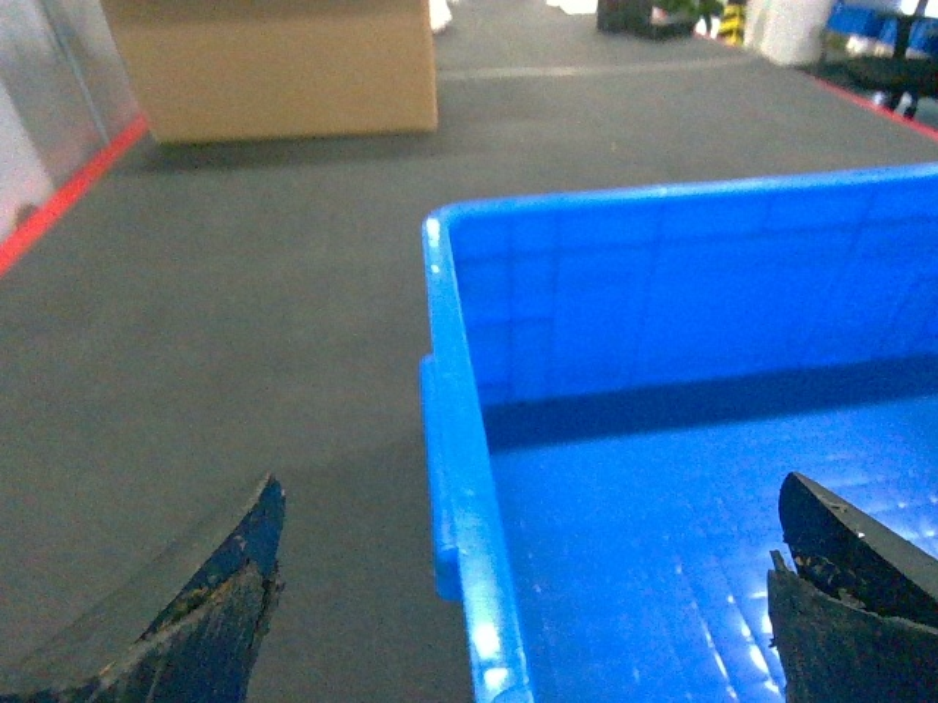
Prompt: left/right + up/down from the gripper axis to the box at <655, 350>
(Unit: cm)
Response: Right 11.9 cm / down 13.8 cm

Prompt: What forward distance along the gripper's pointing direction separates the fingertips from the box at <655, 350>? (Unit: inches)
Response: Roughly 11.8 in

